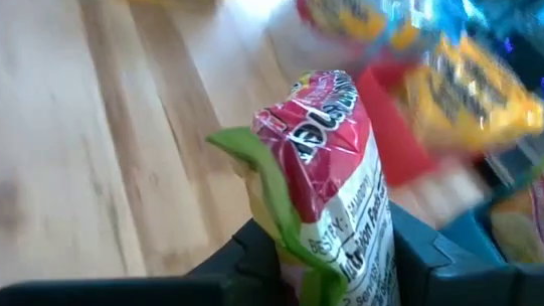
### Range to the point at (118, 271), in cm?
20.6 cm

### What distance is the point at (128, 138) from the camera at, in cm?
25.9 cm

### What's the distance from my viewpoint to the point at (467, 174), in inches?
15.6 in

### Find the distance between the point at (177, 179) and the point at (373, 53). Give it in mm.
244 mm

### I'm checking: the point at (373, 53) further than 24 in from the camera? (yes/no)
no

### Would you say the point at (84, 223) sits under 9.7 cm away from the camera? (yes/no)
no

